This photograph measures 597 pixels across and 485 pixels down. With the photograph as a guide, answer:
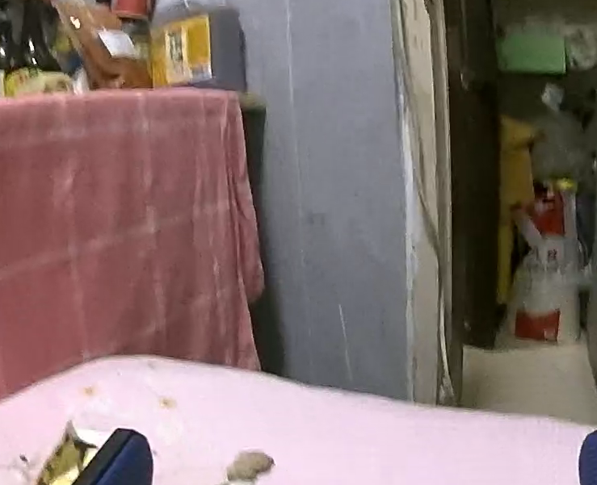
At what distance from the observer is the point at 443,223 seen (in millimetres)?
673

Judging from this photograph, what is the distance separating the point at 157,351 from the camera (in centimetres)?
54.0

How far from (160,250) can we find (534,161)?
1.32 meters

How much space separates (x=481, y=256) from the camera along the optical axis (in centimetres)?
141.6

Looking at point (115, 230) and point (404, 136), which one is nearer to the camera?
point (115, 230)

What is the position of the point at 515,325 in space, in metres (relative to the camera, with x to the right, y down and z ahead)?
(0.694, 0.260, 1.470)

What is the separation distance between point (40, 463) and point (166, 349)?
0.953 ft

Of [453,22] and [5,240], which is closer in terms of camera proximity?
[5,240]

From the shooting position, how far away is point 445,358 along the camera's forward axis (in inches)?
27.68

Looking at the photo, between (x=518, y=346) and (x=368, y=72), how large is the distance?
113.5cm

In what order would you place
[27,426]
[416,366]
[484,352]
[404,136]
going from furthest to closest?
[484,352], [416,366], [404,136], [27,426]

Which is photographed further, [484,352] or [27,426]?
[484,352]

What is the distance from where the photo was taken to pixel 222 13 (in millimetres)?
662

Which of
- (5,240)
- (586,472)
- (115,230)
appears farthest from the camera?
(115,230)

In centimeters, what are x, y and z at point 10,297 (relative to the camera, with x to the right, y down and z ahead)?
(-25.3, 4.0, 37.8)

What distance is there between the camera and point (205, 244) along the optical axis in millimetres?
606

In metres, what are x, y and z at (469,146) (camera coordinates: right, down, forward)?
(0.486, -0.286, 1.357)

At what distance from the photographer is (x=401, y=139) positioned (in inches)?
25.30

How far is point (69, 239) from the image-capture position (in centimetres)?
43.2

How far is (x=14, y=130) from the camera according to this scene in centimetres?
36.9

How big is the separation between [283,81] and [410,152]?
21.3 cm

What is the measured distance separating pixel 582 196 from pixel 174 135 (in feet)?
4.36

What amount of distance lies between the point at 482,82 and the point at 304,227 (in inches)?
35.05
